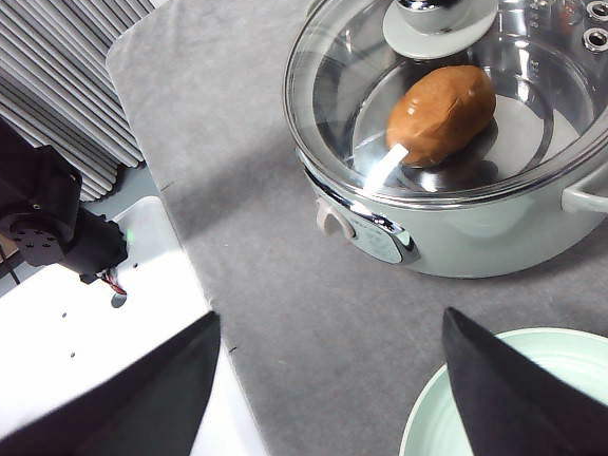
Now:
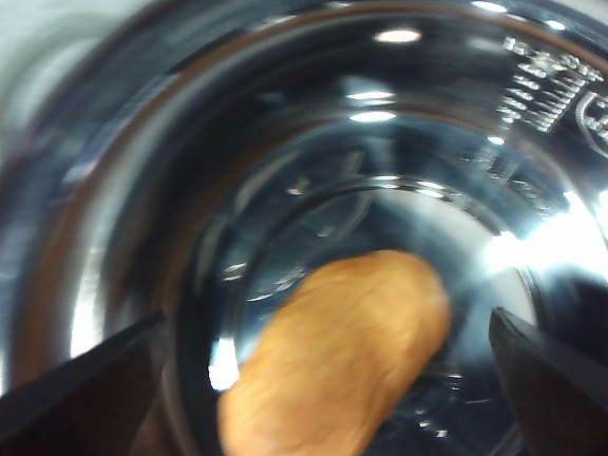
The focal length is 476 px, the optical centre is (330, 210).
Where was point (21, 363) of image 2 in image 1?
[319, 89]
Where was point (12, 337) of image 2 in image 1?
[318, 79]
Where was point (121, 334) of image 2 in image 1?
on the gripper
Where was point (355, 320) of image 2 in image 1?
[451, 78]
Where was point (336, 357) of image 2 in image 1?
[442, 88]
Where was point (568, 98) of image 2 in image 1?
[550, 3]
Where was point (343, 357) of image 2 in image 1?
[445, 88]
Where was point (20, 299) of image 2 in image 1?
[322, 68]
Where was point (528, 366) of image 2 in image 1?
on the gripper
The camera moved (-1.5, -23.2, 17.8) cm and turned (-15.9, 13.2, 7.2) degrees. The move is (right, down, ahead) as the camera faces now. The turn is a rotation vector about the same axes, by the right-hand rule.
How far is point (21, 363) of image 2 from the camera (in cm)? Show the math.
Same point in image 1: (319, 89)
Lens distortion: small
Without the rotation = (319, 89) rotated by (15.9, -13.2, -7.2) degrees = (171, -65)
Disparity in y = -65 - 363 = -428 px
Pixels from centre = -65 - 210 = -275 px
Depth = (focal length · move down - pixels from centre · move ahead) / disparity = (476 · (-23.2) - (-275) · 17.8) / (-428) = (-11043.2 - (-4895)) / (-428) = -6148.2 / (-428) = 14.4 cm
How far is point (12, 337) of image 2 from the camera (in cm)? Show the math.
Same point in image 1: (318, 79)
Lens distortion: small
Without the rotation = (318, 79) rotated by (15.9, -13.2, -7.2) degrees = (167, -78)
Disparity in y = -78 - 337 = -415 px
Pixels from centre = -78 - 210 = -288 px
Depth = (focal length · move down - pixels from centre · move ahead) / disparity = (476 · (-23.2) - (-288) · 17.8) / (-415) = (-11043.2 - (-5126.4)) / (-415) = -5916.8 / (-415) = 14.3 cm
